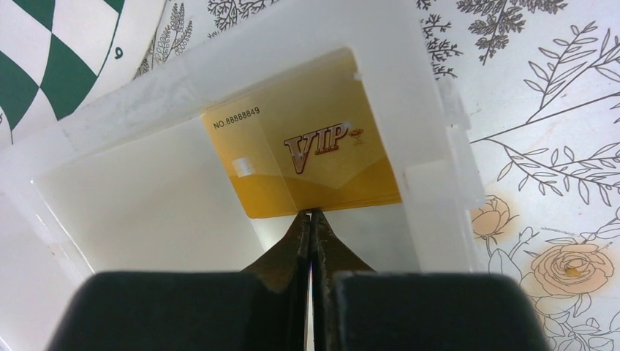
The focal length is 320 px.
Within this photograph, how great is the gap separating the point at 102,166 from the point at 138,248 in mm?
34

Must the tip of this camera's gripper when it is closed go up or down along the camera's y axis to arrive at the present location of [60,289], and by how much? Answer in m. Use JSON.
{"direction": "down", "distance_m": 0.051}

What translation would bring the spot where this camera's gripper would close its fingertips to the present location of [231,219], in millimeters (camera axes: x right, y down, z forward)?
(-41, 3, 13)

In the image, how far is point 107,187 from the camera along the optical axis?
0.367 ft

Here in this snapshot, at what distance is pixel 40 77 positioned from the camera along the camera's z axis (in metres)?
0.182

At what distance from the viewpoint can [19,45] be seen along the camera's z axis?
0.179 m

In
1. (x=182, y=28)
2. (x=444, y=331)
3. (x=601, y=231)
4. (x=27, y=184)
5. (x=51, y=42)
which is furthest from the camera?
(x=51, y=42)

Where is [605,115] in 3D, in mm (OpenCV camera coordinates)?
(97, -21, 104)

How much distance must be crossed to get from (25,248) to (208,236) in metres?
0.126

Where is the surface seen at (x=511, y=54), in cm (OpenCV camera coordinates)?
(6.7, -4.2, 10.6)

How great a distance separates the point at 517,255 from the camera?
0.439ft

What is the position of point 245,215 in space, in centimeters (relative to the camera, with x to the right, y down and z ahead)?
(-3.6, 1.9, 17.0)

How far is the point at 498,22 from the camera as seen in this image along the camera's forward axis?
103mm

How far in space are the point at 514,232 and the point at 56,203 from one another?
0.168 m

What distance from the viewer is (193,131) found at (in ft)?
0.485

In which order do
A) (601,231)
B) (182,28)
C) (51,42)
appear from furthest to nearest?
1. (51,42)
2. (182,28)
3. (601,231)

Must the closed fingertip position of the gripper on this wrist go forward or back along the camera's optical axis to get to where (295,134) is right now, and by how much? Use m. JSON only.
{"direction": "back", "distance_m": 0.022}

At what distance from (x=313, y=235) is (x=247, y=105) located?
2.35 inches

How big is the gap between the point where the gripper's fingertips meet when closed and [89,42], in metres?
0.145

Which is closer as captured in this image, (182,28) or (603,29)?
(603,29)

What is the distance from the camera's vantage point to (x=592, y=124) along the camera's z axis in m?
0.106

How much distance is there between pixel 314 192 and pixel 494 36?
0.087m

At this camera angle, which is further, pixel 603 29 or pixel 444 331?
pixel 603 29

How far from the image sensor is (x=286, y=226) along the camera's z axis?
167 mm

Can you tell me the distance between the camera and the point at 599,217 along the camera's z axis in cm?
11.7

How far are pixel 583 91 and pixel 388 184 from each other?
70 millimetres

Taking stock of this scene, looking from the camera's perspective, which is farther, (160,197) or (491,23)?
(160,197)
